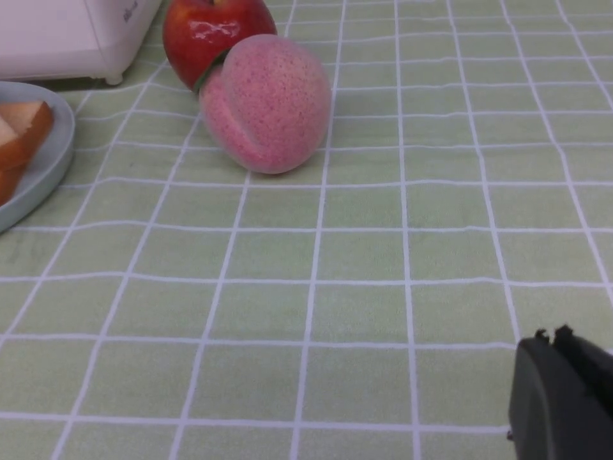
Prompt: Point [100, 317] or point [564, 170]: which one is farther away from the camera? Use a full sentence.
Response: In this photo, of point [100, 317] and point [564, 170], the more distant one is point [564, 170].

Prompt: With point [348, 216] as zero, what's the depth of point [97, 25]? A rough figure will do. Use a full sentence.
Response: The depth offset of point [97, 25] relative to point [348, 216] is 8 centimetres.

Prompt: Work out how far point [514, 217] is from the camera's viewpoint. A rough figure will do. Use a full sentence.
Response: By my estimate, point [514, 217] is 31 centimetres from the camera.

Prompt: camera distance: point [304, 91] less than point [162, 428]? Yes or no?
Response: No.

